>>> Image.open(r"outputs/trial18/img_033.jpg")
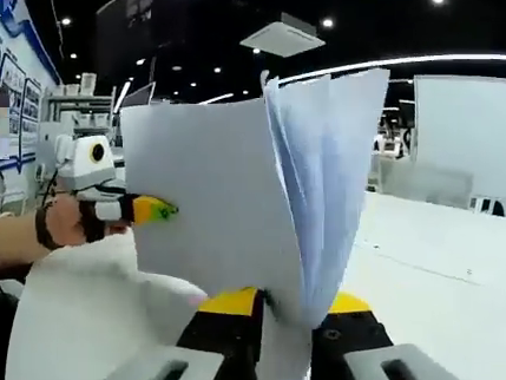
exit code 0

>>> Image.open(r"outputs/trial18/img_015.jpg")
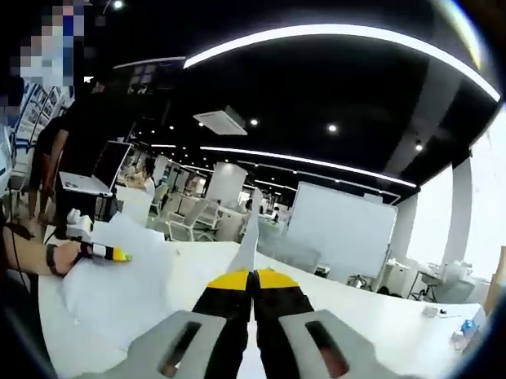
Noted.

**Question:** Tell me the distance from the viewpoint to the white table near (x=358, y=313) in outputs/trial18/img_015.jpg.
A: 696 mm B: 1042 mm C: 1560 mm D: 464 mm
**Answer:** D

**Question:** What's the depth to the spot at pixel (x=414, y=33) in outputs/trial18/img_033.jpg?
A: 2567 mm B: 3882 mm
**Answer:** A

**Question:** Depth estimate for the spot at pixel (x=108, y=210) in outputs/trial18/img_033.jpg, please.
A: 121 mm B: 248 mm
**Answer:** B

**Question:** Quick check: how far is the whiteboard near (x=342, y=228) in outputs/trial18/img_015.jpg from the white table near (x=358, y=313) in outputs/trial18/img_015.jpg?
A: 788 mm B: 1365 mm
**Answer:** A

